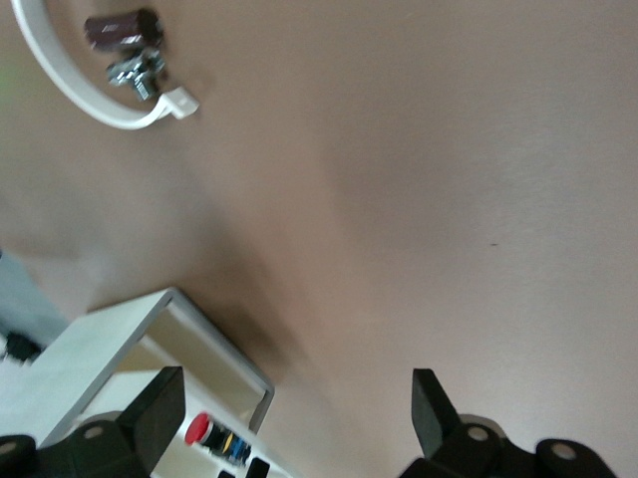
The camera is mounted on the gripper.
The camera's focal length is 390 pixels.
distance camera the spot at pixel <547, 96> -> 26 cm.
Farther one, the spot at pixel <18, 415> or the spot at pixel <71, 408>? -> The spot at pixel <18, 415>.
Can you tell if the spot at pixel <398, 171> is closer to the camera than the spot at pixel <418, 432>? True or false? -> False.
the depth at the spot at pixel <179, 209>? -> 48 cm.
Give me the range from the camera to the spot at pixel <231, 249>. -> 49 cm.
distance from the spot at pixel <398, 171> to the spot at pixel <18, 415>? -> 60 cm.
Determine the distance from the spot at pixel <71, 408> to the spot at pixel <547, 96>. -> 57 cm.
